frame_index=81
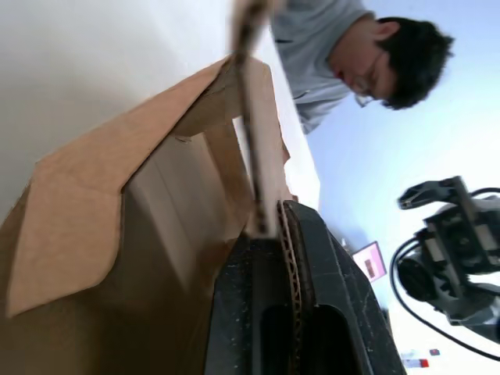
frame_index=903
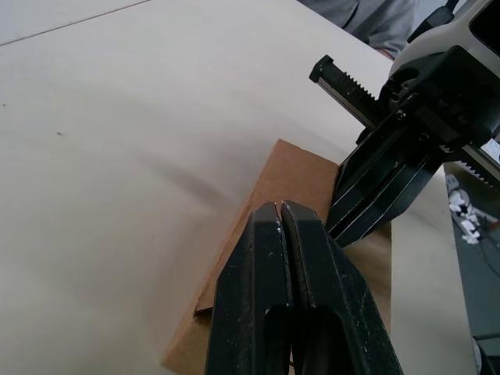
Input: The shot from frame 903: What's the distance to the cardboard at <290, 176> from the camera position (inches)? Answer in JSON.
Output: {"answer_in": 5.1}
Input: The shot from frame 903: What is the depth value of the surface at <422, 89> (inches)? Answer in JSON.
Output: {"answer_in": 5.1}
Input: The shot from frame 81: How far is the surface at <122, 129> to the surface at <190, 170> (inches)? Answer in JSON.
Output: {"answer_in": 3.2}
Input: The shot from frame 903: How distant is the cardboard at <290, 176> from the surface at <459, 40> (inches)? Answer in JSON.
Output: {"answer_in": 3.6}
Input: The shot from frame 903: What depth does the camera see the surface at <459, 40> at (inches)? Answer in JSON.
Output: {"answer_in": 5.0}
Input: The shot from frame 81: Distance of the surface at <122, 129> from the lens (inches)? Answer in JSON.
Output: {"answer_in": 2.4}
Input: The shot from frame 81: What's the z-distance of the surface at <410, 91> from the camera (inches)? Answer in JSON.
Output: {"answer_in": 32.6}
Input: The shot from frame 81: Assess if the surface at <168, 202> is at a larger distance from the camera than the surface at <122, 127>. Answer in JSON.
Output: {"answer": true}
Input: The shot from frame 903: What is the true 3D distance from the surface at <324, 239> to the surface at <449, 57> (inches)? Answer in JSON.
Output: {"answer_in": 4.3}
